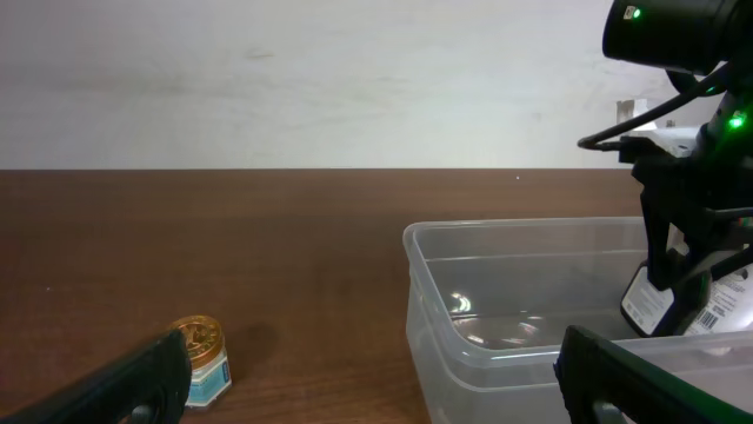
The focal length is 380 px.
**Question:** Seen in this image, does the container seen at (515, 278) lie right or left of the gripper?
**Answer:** right

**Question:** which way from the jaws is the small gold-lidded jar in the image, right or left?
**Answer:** left

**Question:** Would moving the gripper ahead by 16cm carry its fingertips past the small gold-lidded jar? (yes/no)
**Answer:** yes

